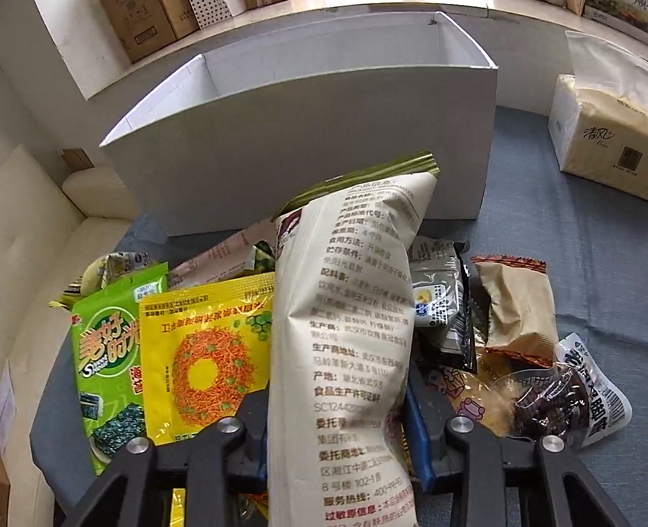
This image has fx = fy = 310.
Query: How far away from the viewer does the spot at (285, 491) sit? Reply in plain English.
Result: It's 63 mm away.
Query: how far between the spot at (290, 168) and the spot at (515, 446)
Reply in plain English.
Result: The distance is about 195 mm.
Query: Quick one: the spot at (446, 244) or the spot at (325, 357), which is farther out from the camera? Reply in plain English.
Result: The spot at (446, 244), it's more distant.
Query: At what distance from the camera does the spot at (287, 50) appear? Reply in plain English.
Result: Depth: 298 mm.
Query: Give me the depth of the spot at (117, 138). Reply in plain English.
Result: Its depth is about 186 mm.
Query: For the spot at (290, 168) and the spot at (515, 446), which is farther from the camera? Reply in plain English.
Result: The spot at (290, 168), I'd say.
